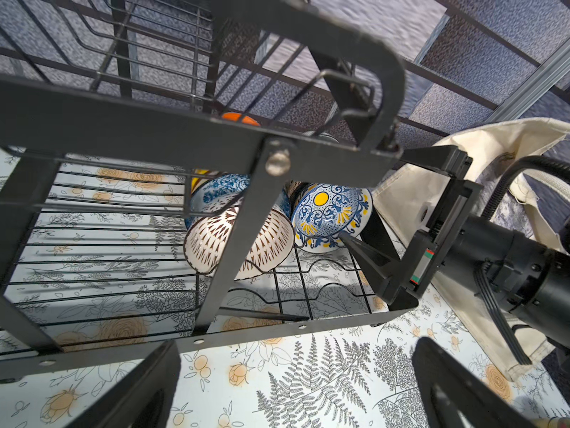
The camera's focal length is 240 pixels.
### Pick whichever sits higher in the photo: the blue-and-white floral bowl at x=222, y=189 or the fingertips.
The blue-and-white floral bowl at x=222, y=189

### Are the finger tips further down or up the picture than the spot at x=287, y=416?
Up

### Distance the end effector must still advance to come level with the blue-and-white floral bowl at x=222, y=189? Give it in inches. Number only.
5.9

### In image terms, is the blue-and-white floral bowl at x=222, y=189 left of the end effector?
Yes

